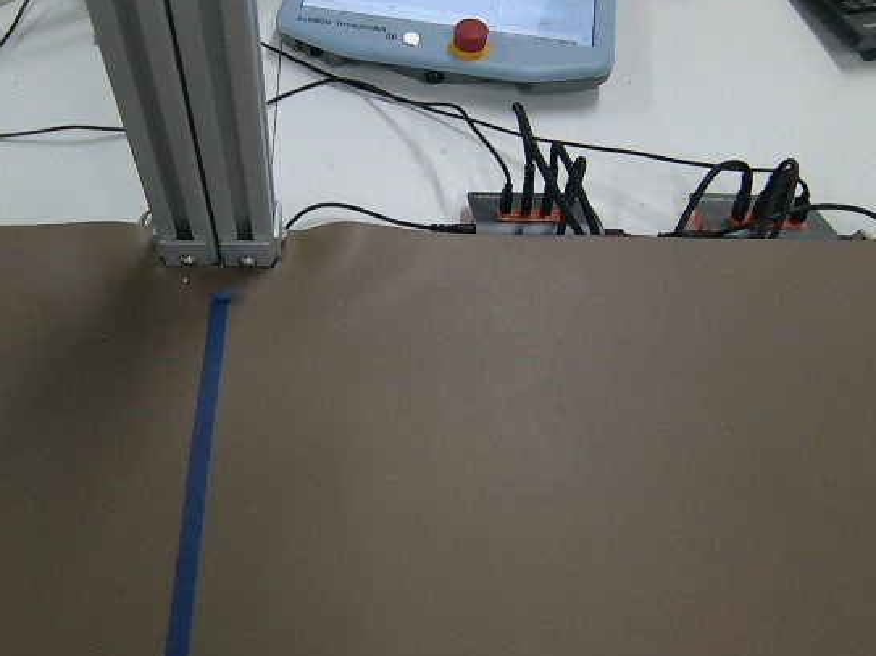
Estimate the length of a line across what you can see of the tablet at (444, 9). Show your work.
Actual size ≈ 30.5 cm
Opposite edges: (279, 9), (613, 9)
Size in pixels = 613 − 279 = 334 px
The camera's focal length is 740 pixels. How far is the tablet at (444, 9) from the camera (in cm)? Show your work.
Distance from the camera = focal length × actual size / size in pixels = 740 × 30.5 / 334 = 67.6 cm
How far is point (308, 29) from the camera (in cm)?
65.8
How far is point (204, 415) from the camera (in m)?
0.375
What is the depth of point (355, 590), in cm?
33.2
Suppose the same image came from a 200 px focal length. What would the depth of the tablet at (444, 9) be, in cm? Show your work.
Distance from the camera = focal length × actual size / size in pixels = 200 × 30.5 / 334 = 18.3 cm
